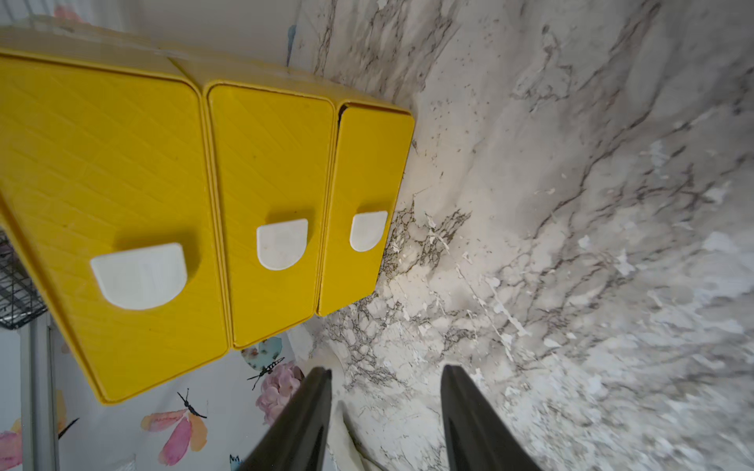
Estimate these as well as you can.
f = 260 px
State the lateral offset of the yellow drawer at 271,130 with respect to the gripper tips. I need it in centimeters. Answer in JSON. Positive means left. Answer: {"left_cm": 6.3}
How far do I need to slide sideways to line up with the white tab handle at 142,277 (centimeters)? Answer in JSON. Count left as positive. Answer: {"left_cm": 12.3}
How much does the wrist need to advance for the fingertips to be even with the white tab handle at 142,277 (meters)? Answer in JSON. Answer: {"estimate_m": 0.048}
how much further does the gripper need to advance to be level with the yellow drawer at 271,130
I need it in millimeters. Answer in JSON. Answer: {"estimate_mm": 97}
